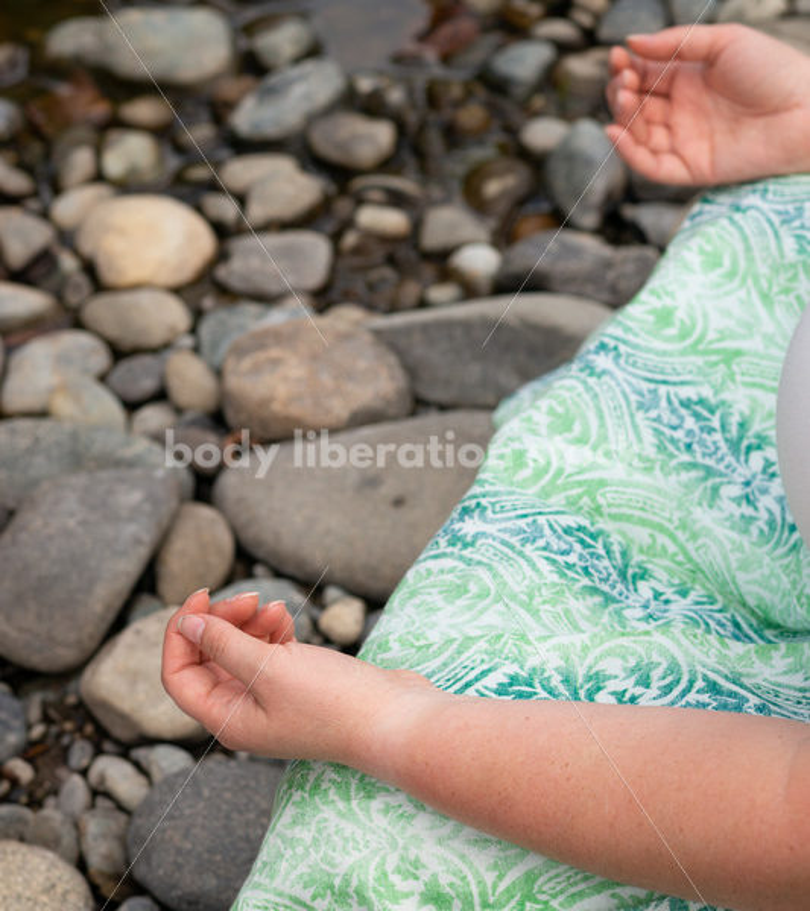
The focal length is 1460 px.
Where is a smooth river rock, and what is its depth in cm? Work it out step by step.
Location: (354, 497)
Edges: (239, 536), (482, 454)
Span in the image = sqrt((482 - 239)**2 + (536 - 454)**2) = 256 px
Actual span ~ 17.3 cm
Distance = focal length * actual span / span in the image = 1460 * 17.3 / 256 = 98.7 cm
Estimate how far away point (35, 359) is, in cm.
111.1
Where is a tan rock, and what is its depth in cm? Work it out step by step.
Location: (310, 380)
Edges: (222, 381), (406, 377)
Span in the image = sqrt((406 - 222)**2 + (381 - 377)**2) = 184 px
Actual span ~ 13.4 cm
Distance = focal length * actual span / span in the image = 1460 * 13.4 / 184 = 106.3 cm
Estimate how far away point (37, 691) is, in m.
0.921
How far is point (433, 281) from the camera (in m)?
1.226
